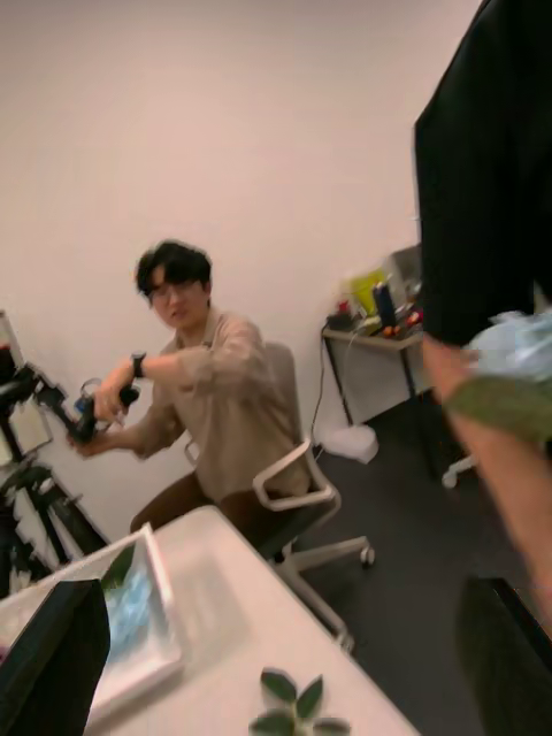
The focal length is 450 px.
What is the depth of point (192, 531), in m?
1.06
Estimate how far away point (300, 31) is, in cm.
233.5
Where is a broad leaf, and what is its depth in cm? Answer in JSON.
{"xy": [278, 683], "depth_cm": 61.5}
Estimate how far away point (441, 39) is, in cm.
258.6
